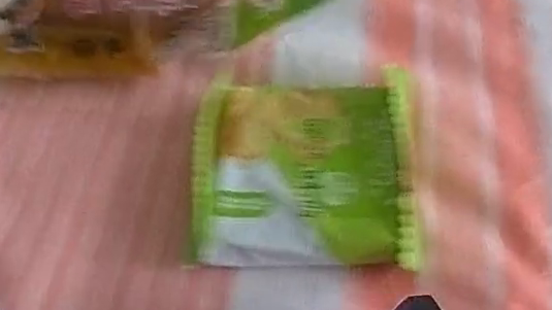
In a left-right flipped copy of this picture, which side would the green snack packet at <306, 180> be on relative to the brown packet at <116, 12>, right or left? left
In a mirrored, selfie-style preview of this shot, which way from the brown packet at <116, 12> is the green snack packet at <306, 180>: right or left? left
